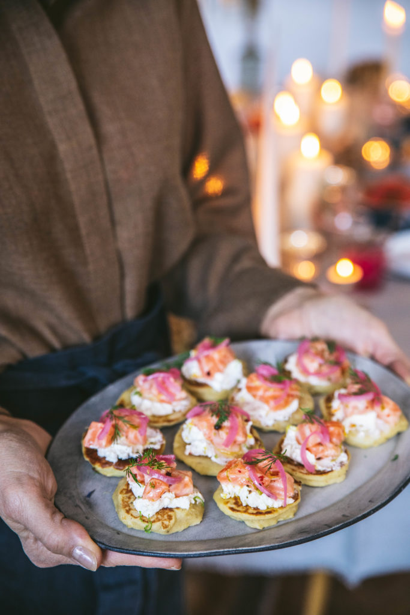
[request] Give your best guess for how wide the lit candle at (304, 182) is.
[reply] 0.059 m.
[request] Give your best guess for how wide the canape at (157, 495) is.
[reply] 0.063 m.
[request] In the real world, how long is the small pancake at (159, 518)?
[reply] 0.061 m.
[request] The lit candle at (304, 182), length end to end?
[reply] 0.155 m.
[request] What's the depth of the canape at (157, 495) in this frame?
[reply] 0.547 m.
[request] Depth estimate for the lit candle at (304, 182), please.
[reply] 1.251 m.
